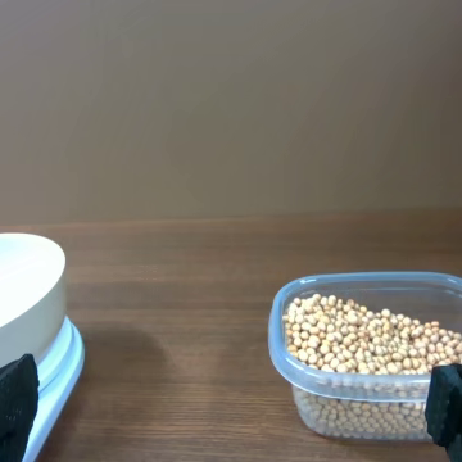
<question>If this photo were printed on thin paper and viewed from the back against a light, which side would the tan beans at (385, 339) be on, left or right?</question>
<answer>left</answer>
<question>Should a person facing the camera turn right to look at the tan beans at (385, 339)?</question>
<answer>no</answer>
